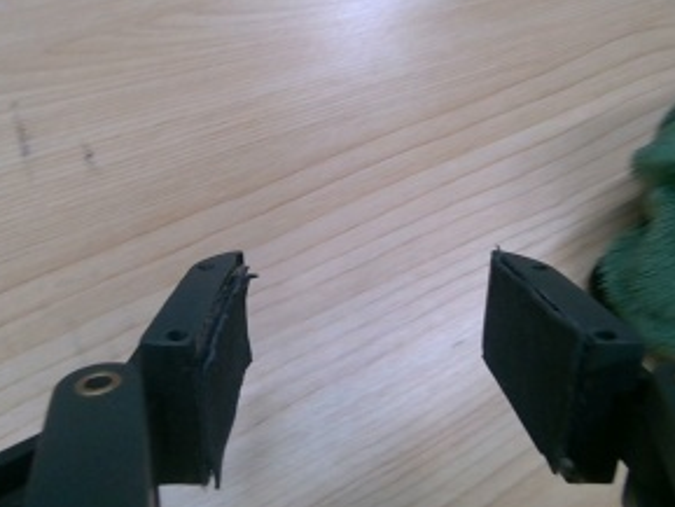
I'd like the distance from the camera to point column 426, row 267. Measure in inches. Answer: I'd estimate 6.8 inches.
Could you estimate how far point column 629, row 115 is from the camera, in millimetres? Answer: Around 219 millimetres.
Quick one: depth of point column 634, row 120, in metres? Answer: It's 0.217 metres away.
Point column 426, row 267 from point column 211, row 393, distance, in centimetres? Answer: It's about 11.1 centimetres.
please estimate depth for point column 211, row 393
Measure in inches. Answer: 2.9 inches.
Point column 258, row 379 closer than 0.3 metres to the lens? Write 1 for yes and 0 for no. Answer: 1
